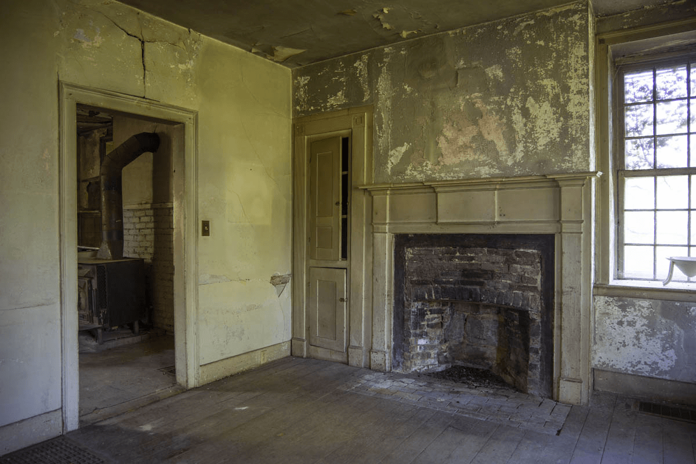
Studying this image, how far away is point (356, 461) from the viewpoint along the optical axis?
2.70 meters

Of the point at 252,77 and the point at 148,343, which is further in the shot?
the point at 148,343

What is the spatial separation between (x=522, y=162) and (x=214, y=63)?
9.53ft

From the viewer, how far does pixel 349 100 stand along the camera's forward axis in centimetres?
466

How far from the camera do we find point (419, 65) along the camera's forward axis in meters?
4.24

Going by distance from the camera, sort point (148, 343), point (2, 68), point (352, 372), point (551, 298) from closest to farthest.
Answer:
point (2, 68)
point (551, 298)
point (352, 372)
point (148, 343)

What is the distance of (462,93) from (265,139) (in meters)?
2.03

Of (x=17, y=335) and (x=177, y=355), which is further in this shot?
(x=177, y=355)

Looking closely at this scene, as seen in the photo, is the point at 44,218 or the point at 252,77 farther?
the point at 252,77

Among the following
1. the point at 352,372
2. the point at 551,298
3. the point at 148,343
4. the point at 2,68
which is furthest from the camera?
the point at 148,343

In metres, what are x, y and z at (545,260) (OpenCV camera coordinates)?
(1.62, 0.23, 3.71)

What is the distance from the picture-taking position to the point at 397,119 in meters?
4.38

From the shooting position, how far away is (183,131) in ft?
13.1

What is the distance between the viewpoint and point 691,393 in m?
3.45

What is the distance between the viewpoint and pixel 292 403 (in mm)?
3609

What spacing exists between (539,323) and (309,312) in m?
2.36

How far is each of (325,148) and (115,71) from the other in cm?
210

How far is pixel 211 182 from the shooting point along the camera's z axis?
13.7ft

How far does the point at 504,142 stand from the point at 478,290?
1311 mm

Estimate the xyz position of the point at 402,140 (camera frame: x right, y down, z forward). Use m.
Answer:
(0.53, -0.89, 4.35)

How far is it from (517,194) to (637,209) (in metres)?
1.07

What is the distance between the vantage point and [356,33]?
4.13 m

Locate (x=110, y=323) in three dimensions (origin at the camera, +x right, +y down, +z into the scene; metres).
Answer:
(-2.82, 1.09, 5.36)
